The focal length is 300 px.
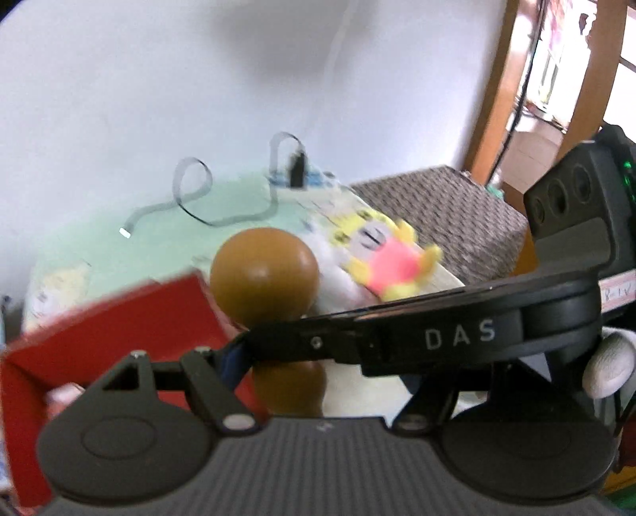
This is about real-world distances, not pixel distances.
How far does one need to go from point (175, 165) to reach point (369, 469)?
69.3cm

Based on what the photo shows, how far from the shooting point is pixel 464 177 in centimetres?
121.6

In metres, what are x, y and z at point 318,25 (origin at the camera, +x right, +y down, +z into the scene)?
(-0.022, -0.570, 0.538)

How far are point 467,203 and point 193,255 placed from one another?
0.986 metres

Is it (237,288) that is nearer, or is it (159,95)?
(237,288)

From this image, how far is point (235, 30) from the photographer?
448 mm

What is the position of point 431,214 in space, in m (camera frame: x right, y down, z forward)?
(0.349, -0.168, 0.952)

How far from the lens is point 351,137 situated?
33.43 inches

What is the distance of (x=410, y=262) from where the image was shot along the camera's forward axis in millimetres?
443

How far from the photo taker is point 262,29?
478 mm

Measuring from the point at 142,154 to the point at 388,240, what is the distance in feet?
1.755

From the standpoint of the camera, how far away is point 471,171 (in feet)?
4.425

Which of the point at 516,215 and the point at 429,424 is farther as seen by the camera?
the point at 516,215

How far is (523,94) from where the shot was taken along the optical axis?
1.175 meters

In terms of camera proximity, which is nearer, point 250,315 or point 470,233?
point 250,315

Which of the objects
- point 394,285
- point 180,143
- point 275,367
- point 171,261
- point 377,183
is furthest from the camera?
point 377,183

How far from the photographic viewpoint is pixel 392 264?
0.439 meters

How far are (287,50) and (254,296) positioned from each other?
66.0 centimetres

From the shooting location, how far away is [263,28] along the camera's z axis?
47.7 centimetres

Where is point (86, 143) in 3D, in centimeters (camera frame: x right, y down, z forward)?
(-48.7, -24.3, 40.9)

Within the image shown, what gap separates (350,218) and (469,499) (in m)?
0.470

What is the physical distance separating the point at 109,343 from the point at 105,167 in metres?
0.416

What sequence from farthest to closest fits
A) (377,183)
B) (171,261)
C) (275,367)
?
1. (377,183)
2. (171,261)
3. (275,367)
